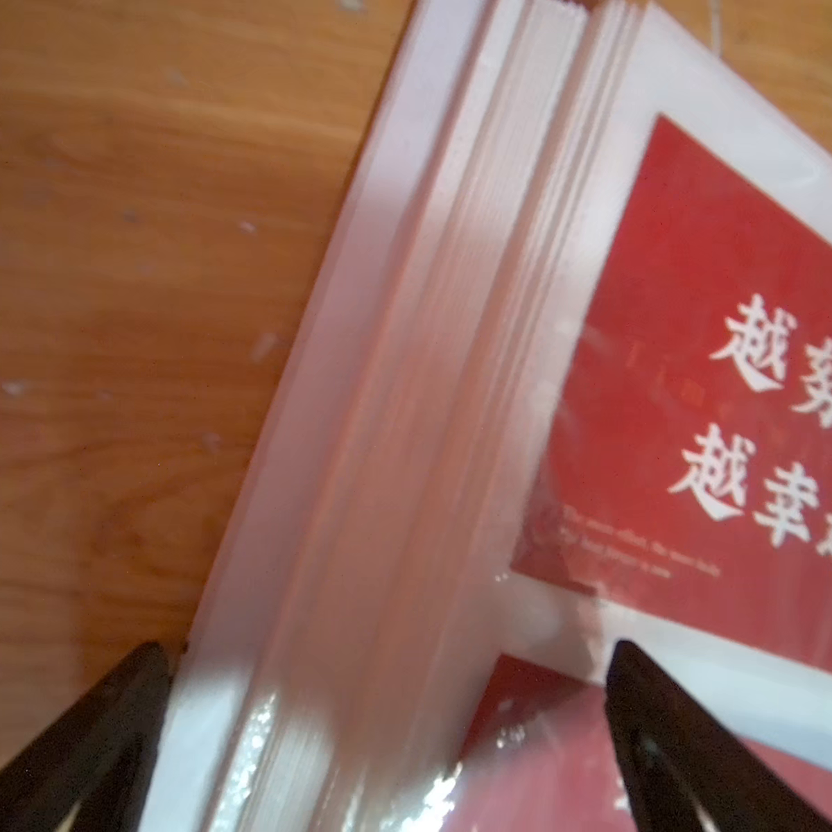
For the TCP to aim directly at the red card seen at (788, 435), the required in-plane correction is 4 in right and 1 in up.
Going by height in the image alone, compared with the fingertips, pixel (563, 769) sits lower.
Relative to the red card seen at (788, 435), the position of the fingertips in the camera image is lower.
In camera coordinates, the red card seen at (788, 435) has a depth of 4 in.
